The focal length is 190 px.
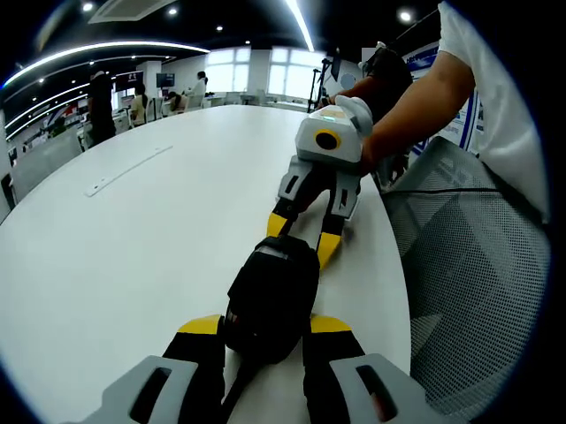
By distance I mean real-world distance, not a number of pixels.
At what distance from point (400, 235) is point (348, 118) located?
0.770 ft

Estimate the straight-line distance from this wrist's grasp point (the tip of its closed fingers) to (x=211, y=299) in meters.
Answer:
0.08

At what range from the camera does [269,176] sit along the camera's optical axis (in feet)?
1.17

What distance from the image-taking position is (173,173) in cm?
34.4

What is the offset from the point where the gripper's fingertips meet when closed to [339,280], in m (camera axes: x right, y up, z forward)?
(0.070, -0.003, 0.074)

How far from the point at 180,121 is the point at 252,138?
1.951ft

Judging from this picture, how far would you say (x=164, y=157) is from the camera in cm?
41.2

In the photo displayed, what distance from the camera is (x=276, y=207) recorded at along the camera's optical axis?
22.4 centimetres

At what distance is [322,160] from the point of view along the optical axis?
204mm

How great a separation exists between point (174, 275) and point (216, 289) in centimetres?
5.0

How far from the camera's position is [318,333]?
0.265 ft

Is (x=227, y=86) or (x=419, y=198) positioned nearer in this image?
(x=419, y=198)

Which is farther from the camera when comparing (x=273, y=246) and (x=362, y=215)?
(x=362, y=215)

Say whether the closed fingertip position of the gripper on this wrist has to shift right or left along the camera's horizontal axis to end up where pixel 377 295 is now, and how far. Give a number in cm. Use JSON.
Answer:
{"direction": "right", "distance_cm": 11.4}

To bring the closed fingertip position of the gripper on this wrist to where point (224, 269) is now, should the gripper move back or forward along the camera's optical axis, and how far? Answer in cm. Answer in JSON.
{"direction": "forward", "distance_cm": 7.3}

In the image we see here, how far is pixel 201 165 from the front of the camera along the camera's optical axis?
0.37m

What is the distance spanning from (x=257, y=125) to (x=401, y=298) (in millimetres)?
773

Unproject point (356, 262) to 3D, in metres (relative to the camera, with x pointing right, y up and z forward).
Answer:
(0.104, -0.048, 0.210)

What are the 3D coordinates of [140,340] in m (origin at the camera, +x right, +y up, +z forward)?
(-0.121, -0.107, 0.114)

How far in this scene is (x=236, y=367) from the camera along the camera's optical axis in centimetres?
11.7

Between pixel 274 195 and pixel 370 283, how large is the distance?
197mm

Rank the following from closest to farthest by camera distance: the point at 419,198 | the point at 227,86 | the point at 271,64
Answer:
the point at 419,198 → the point at 271,64 → the point at 227,86

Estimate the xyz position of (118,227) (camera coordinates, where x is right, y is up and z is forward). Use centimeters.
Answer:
(-23.4, -0.5, 21.5)

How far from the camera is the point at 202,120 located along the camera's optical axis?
81.1 cm

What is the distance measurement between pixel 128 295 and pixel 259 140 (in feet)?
1.76

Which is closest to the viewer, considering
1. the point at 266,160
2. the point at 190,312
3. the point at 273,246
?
the point at 273,246
